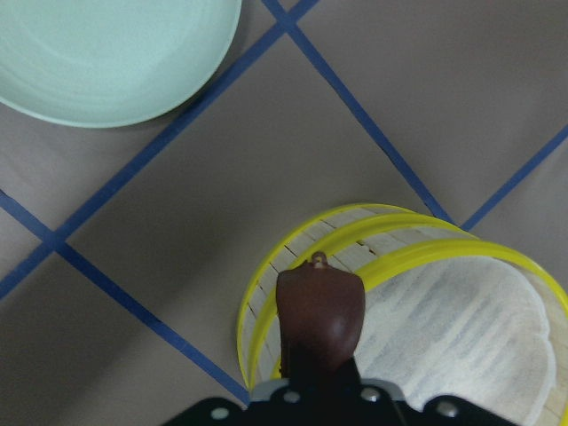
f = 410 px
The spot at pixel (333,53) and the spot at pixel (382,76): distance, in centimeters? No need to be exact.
5
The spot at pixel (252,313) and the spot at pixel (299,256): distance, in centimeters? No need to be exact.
6
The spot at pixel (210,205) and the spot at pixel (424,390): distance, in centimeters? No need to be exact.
21
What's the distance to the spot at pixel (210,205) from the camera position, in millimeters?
316
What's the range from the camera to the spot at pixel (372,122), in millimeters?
344
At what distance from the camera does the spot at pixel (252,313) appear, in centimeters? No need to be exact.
30
